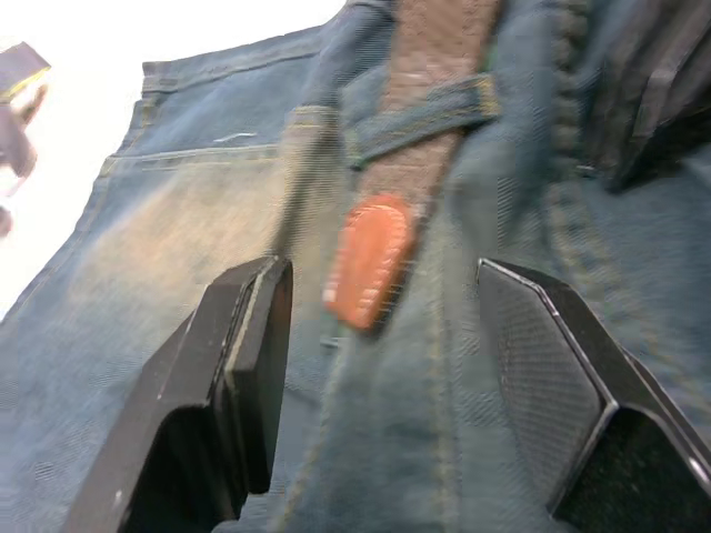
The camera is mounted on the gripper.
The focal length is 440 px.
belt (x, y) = [409, 176]
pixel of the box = not found
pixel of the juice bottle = not in the image
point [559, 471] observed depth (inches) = 2.5
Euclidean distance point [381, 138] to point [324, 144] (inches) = 1.1
